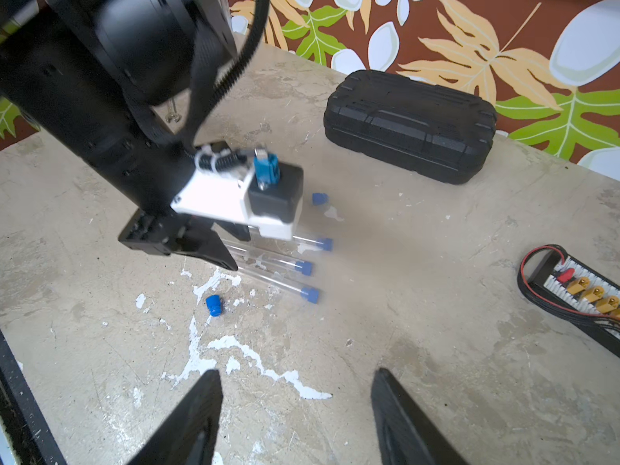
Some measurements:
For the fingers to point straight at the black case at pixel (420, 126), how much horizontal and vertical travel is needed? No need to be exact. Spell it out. Right by eighteen centimetres, then up by five centimetres
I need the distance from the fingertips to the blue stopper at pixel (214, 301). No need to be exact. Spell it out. Twenty-four centimetres
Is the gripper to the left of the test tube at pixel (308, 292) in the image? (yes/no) Yes
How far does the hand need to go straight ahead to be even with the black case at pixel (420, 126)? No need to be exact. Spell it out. Thirty-five centimetres
